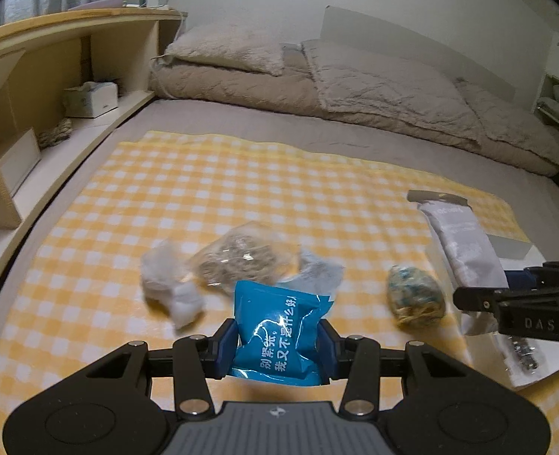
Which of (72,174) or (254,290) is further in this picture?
(72,174)

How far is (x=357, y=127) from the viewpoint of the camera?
0.829 meters

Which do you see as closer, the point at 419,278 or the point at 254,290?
the point at 254,290

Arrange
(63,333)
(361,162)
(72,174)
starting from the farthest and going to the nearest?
(361,162) → (72,174) → (63,333)

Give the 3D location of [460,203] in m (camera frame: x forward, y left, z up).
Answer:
(0.216, -0.164, 0.026)

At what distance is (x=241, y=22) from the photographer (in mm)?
795

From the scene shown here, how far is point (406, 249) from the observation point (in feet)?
1.350

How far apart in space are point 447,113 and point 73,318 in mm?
1186

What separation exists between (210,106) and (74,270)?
0.637 m

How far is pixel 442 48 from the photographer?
968 millimetres

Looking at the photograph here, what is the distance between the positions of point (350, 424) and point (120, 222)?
37.6cm

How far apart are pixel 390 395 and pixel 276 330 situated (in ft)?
0.590

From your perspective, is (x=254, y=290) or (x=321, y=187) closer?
(x=254, y=290)

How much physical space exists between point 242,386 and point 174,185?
1.080ft

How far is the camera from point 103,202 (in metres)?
0.364

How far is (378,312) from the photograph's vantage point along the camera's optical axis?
312mm

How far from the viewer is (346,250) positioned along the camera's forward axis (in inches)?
15.40

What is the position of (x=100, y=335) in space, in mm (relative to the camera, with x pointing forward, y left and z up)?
(215, 175, -99)

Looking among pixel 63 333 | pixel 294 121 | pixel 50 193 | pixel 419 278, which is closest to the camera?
pixel 63 333

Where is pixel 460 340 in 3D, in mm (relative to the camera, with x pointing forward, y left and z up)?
(286, -239, -139)

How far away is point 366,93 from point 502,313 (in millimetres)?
869

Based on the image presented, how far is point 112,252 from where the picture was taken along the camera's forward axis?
0.974ft

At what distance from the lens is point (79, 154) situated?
422mm
